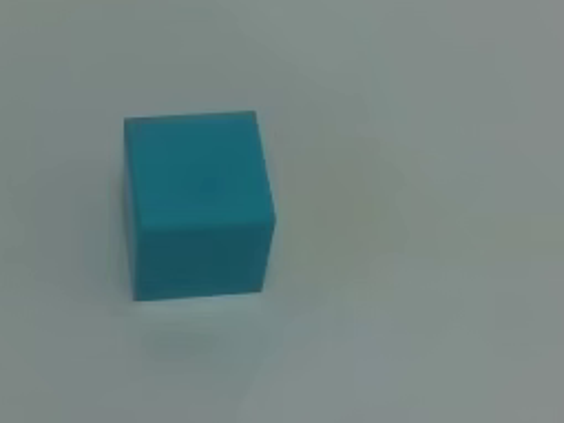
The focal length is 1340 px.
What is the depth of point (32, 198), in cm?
41.8
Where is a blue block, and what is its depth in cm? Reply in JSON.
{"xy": [200, 209], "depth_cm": 37.1}
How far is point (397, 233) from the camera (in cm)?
42.0
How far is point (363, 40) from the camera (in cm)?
46.3
